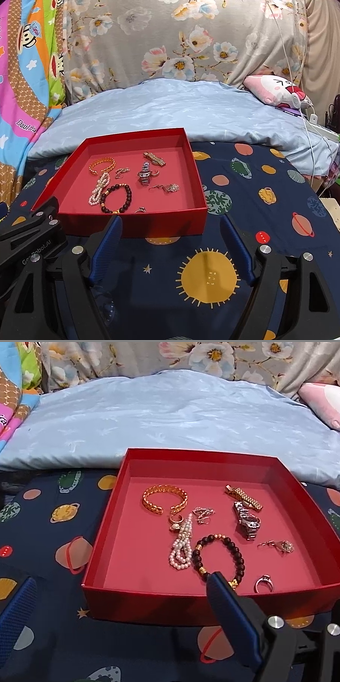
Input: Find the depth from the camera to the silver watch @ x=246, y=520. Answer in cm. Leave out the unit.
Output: 26.4
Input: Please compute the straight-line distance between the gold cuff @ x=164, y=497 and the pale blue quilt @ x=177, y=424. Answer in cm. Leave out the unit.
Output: 22.6
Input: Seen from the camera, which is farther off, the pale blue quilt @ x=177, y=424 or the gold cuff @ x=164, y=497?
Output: pale blue quilt
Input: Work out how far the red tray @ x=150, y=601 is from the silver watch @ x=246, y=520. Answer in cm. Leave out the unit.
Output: 16.3
